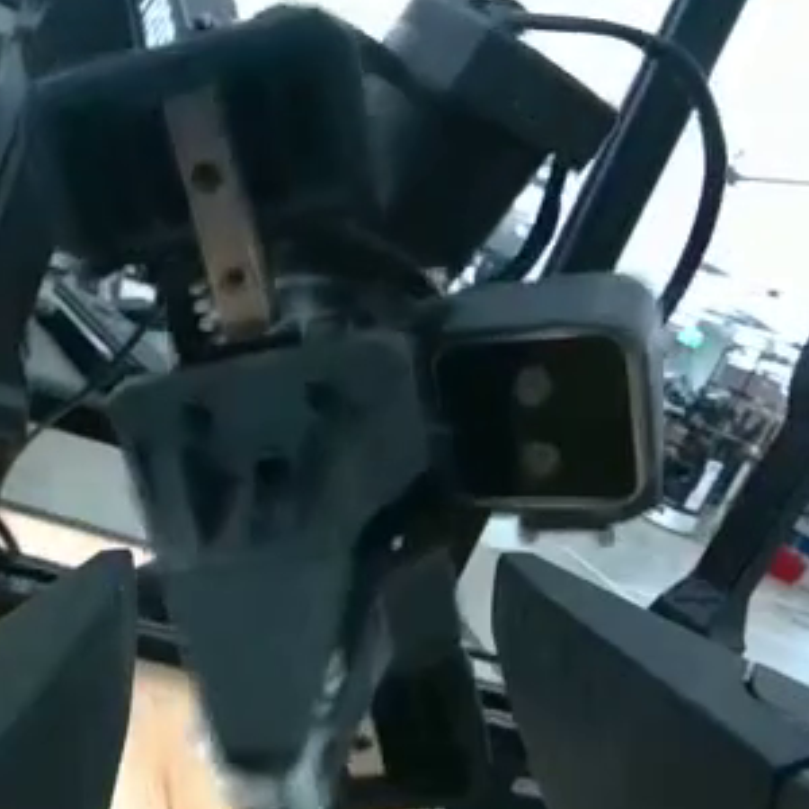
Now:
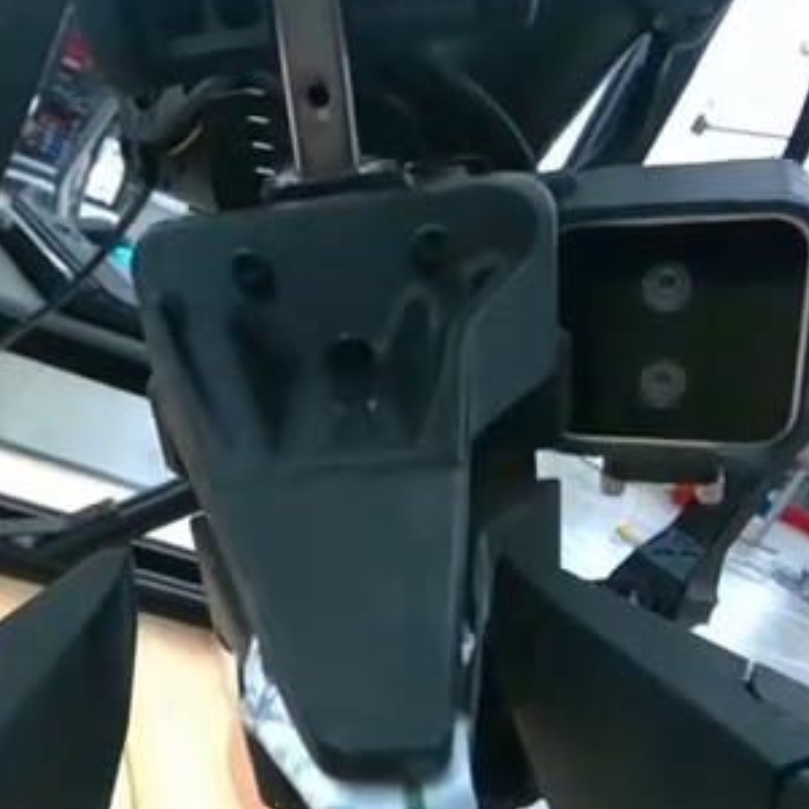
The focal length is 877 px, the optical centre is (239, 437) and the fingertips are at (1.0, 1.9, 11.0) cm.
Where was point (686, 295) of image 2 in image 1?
[546, 392]
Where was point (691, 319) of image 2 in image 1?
[553, 410]
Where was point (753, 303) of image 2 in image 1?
[596, 397]
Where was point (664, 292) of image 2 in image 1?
[528, 391]
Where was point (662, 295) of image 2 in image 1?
[527, 393]
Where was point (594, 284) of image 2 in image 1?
[478, 385]
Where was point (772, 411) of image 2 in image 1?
[624, 476]
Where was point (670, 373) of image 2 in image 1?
[546, 450]
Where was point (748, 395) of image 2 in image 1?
[605, 464]
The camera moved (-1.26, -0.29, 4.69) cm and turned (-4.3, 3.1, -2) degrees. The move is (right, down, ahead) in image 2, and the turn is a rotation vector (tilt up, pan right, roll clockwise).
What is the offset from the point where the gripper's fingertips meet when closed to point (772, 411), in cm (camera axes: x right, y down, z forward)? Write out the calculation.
Same point in image 1: (624, 476)
Lens distortion: small
Without the rotation = (624, 476) rotated by (4.3, -3.1, 2) degrees = (568, 422)
Parallax in x = 568 - 772 = -204 px
Pixels from centre = 568 - 239 = 329 px
Depth = (focal length * move right - pixels from centre * move ahead) / parallax = (877 * (-1.26) - 329 * 4.69) / (-204) = (-1105.02 - 1543.01) / (-204) = -2648.03 / (-204) = 13.0 cm
Right of the camera = (x - centre x) * depth / focal length = (772 - 239) * 13.0 / 877 = 7.9 cm
Down from the camera = (y - centre y) * depth / focal length = (411 - 437) * 13.0 / 877 = -0.4 cm
From the fingertips = (right, down, depth) - fingertips = (7.9, -0.4, 13.0) - (1.0, 1.9, 11.0) = (6.9, -2.3, 2.0) cm
Between the fingers? no
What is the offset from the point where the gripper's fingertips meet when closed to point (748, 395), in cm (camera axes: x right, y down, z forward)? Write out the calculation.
Same point in image 1: (605, 464)
Lens distortion: small
Without the rotation = (605, 464) rotated by (4.3, -3.1, 2) degrees = (550, 410)
Parallax in x = 550 - 748 = -198 px
Pixels from centre = 550 - 239 = 311 px
Depth = (focal length * move right - pixels from centre * move ahead) / parallax = (877 * (-1.26) - 311 * 4.69) / (-198) = (-1105.02 - 1458.59) / (-198) = -2563.61 / (-198) = 12.9 cm
Right of the camera = (x - centre x) * depth / focal length = (748 - 239) * 12.9 / 877 = 7.5 cm
Down from the camera = (y - centre y) * depth / focal length = (395 - 437) * 12.9 / 877 = -0.6 cm
From the fingertips = (right, down, depth) - fingertips = (7.5, -0.6, 12.9) - (1.0, 1.9, 11.0) = (6.5, -2.5, 1.9) cm
Between the fingers? no
